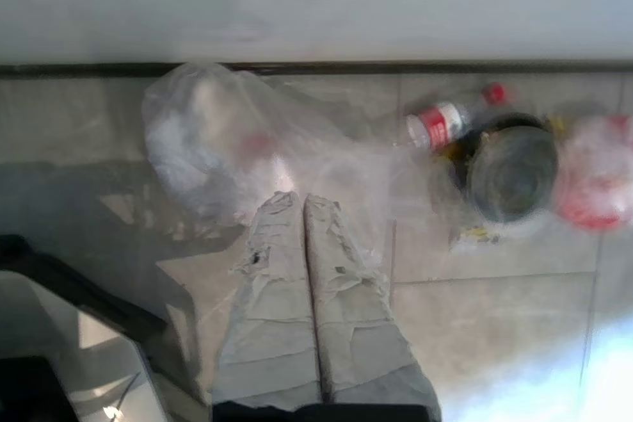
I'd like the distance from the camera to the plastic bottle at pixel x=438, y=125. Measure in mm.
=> 651 mm
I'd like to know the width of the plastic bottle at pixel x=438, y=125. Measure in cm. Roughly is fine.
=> 6 cm
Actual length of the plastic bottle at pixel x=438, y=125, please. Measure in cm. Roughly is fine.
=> 17 cm
